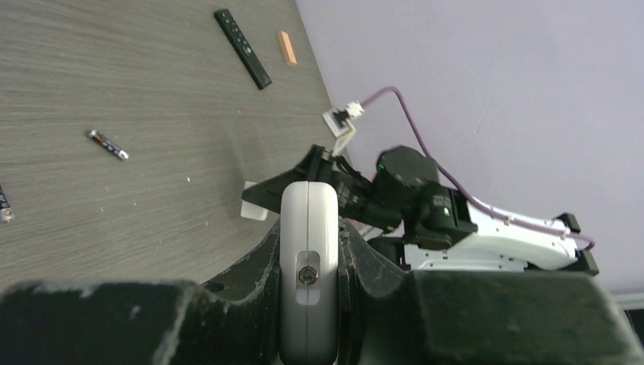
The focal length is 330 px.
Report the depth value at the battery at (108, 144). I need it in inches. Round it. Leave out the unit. 14
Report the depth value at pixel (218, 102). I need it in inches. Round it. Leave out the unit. 20
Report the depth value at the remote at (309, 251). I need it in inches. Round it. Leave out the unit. 3
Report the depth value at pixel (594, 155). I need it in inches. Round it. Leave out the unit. 26
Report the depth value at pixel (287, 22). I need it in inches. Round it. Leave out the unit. 32
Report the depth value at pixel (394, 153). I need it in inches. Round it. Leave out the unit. 14
